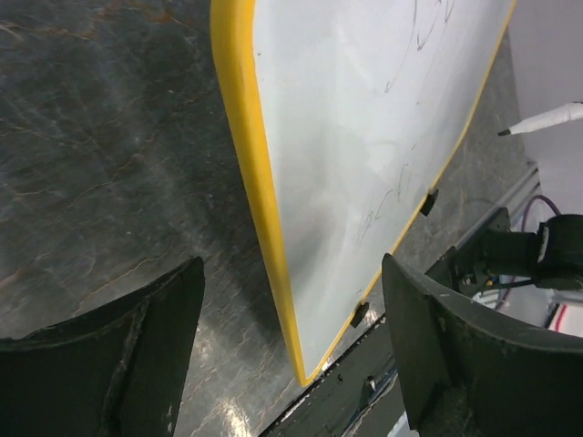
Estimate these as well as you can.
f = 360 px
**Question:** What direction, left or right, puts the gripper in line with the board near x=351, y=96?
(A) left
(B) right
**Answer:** (B)

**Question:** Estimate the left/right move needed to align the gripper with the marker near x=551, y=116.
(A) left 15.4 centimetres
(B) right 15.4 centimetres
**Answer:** (B)

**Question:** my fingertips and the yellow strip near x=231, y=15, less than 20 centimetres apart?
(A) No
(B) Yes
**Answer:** (B)

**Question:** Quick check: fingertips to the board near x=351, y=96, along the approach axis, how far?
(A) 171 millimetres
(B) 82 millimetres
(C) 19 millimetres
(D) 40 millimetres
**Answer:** (C)

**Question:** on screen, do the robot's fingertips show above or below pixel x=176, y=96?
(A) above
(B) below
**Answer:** (B)

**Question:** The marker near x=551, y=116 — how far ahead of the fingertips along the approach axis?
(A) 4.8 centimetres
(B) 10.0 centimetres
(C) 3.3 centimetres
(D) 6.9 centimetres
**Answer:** (B)

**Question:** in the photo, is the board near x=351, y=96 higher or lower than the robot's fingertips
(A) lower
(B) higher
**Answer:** (B)

